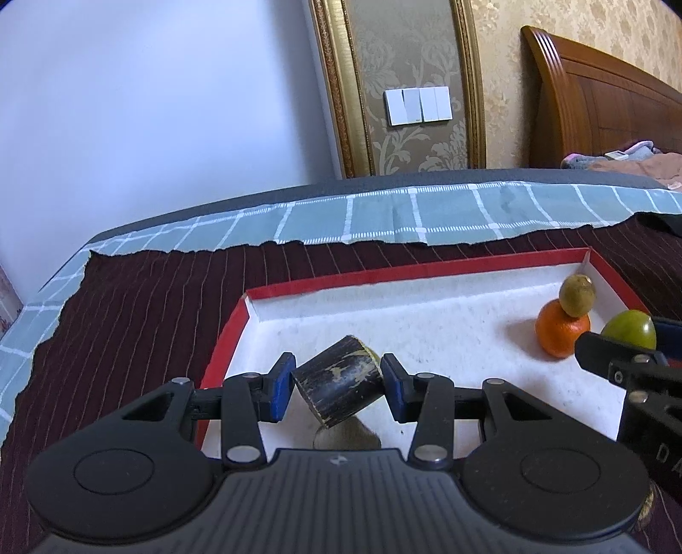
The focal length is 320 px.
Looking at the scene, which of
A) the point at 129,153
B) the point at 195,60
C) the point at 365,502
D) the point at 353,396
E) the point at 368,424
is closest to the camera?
the point at 365,502

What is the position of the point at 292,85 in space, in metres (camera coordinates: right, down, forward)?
(-0.113, -0.491, 0.676)

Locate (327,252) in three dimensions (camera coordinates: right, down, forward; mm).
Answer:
(-12, -34, 348)

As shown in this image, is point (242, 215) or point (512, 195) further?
point (242, 215)

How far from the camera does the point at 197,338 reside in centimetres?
27.3

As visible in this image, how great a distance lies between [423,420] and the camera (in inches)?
2.91

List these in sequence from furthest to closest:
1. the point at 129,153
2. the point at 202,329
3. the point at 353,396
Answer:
1. the point at 129,153
2. the point at 202,329
3. the point at 353,396

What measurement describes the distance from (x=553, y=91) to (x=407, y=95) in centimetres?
46.9

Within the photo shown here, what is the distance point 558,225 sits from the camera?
33.0 centimetres

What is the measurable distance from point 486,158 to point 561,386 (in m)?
0.86

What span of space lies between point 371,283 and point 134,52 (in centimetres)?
85.1

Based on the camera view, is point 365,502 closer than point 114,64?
Yes

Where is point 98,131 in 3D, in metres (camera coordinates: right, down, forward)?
(-0.654, -0.414, 0.610)

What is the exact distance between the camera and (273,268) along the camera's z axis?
341 millimetres

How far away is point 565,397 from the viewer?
16.0 cm

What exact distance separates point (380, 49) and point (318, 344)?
68.9 cm

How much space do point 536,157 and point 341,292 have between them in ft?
3.14

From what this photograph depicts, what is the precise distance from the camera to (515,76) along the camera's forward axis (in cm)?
70.2

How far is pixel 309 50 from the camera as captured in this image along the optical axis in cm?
62.6

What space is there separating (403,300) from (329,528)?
0.735ft

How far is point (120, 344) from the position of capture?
282 millimetres

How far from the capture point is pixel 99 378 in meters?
0.24
